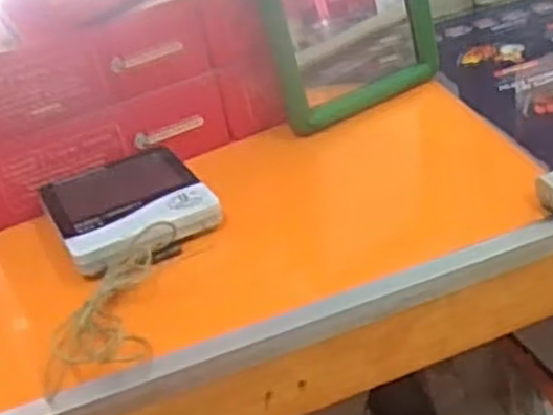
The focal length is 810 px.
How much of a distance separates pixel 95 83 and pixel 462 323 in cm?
28.9

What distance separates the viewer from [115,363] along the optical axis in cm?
43.6

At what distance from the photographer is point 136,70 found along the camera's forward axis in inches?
22.24

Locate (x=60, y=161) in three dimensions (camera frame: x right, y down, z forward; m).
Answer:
(-0.145, -0.032, 0.573)

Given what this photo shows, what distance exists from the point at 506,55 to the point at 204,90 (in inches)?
10.20

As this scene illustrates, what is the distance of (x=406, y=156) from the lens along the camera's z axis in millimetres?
651

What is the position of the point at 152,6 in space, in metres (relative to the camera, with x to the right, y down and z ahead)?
(-0.082, -0.135, 0.552)

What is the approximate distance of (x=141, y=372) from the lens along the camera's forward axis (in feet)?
1.430

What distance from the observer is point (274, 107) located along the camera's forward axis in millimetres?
606

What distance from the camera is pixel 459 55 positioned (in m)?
0.671

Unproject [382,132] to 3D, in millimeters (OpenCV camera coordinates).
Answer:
(86, -60, 641)

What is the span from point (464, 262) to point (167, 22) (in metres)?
0.262

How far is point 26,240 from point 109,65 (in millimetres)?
138

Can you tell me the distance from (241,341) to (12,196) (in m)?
0.223

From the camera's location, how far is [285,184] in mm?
625

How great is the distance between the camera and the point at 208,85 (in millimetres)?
587

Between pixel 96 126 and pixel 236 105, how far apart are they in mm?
98

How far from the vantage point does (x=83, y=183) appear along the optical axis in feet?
1.829
